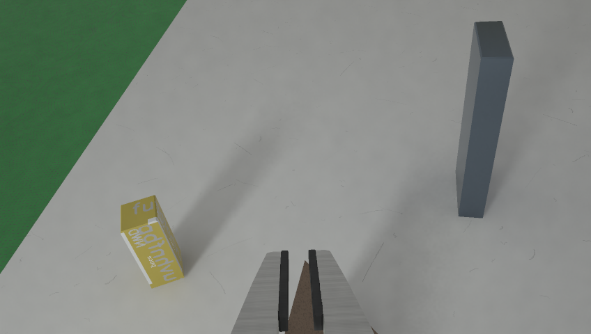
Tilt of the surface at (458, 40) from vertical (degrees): 90
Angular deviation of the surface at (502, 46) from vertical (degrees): 90
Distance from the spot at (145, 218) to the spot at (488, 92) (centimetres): 21.5
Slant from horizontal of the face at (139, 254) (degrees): 90
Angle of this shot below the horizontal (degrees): 38
